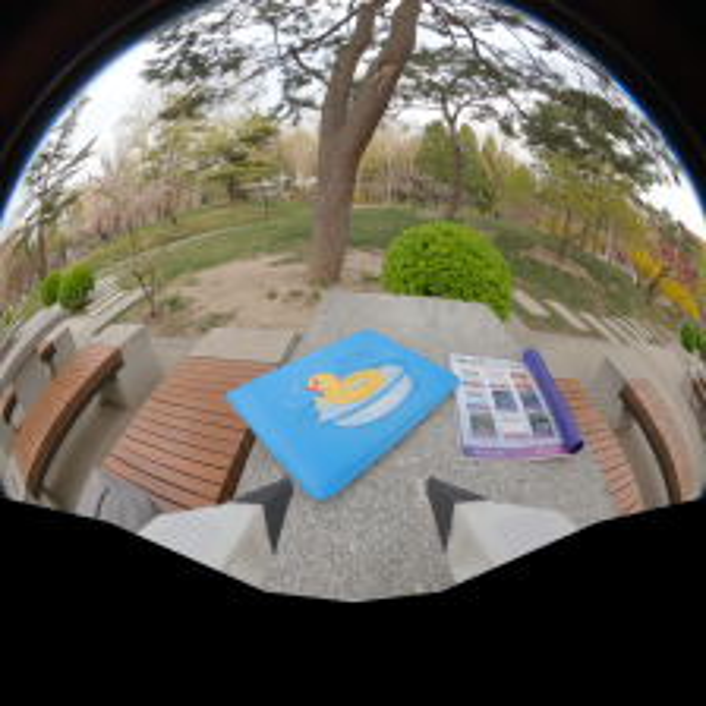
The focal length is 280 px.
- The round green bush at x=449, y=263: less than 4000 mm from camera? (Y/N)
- Y
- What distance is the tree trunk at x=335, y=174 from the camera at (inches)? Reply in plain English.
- The distance between the lens and the tree trunk at x=335, y=174 is 82.8 in.
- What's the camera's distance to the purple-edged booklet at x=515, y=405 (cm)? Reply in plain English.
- Relative to the camera, the purple-edged booklet at x=515, y=405 sits at a depth of 43.8 cm.
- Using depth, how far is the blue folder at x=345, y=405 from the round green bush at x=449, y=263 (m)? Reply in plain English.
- The real-world distance between the blue folder at x=345, y=405 and the round green bush at x=449, y=263 is approximately 1.477 m.
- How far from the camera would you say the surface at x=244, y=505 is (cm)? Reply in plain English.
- Seen from the camera, the surface at x=244, y=505 lies at a depth of 9.0 cm.
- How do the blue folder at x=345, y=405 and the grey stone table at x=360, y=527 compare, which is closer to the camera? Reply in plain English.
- Of the blue folder at x=345, y=405 and the grey stone table at x=360, y=527, the one in front from the camera's view is the grey stone table.
